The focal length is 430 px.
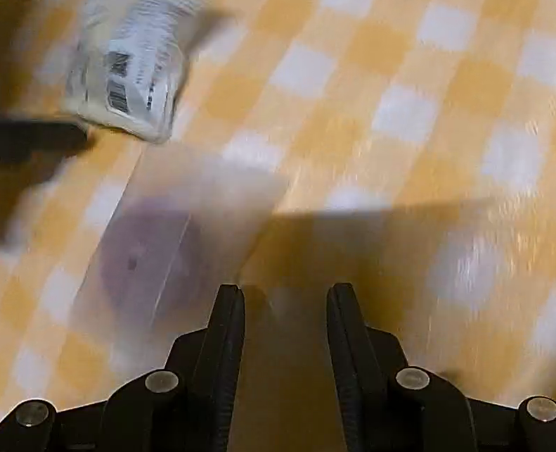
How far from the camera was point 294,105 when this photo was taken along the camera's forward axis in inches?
5.19

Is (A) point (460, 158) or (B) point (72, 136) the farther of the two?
(B) point (72, 136)

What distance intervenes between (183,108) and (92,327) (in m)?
0.082

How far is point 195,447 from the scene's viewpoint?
0.068 metres

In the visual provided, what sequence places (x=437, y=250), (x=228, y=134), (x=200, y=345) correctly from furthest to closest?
(x=228, y=134) > (x=437, y=250) > (x=200, y=345)

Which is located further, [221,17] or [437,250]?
[221,17]

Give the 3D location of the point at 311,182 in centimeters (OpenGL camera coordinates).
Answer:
(1.0, 1.3, -12.6)

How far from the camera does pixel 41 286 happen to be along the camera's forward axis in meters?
0.144

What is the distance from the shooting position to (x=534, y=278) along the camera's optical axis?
10.4 centimetres

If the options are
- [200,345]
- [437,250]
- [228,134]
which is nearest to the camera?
[200,345]

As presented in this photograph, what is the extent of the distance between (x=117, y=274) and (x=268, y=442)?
0.237ft

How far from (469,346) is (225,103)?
0.106m

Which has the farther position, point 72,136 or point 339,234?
point 72,136

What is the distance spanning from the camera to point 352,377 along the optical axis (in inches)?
3.18

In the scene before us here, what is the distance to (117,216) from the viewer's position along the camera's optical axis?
0.462 feet

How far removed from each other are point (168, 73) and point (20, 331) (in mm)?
113

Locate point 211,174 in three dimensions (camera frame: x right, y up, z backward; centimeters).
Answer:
(-2.1, 1.6, -13.5)

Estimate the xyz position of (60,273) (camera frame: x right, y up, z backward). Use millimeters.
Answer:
(-79, -19, -143)

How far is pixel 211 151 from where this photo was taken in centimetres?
13.7

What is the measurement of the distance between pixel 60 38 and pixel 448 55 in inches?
6.42

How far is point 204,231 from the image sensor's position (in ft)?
0.434

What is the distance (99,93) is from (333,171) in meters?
0.086

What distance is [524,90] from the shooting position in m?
0.112
